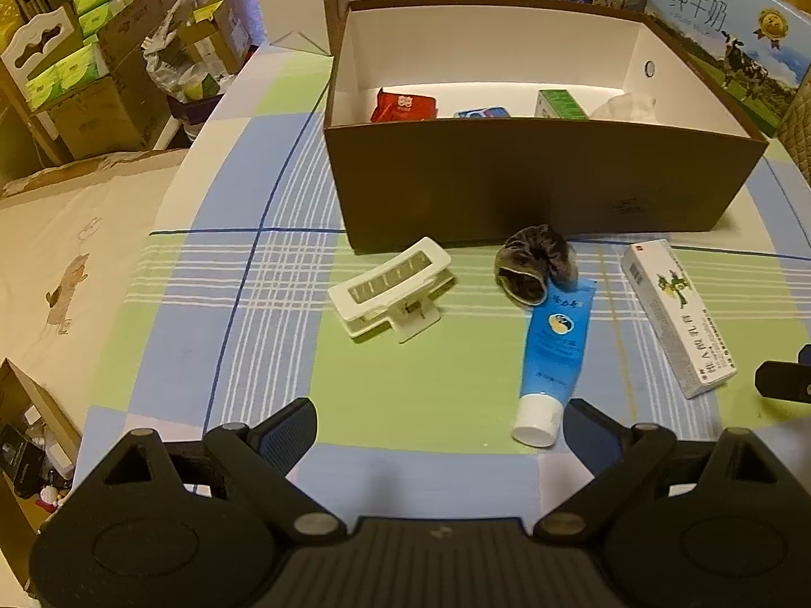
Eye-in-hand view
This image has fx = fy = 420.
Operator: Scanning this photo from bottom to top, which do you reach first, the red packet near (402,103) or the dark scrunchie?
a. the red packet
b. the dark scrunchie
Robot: b
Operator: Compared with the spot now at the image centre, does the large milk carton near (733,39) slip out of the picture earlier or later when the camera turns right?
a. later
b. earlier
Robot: a
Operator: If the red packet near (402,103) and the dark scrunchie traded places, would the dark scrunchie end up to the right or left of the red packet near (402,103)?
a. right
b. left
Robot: b
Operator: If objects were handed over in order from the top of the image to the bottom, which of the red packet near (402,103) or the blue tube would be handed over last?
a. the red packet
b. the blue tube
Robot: b
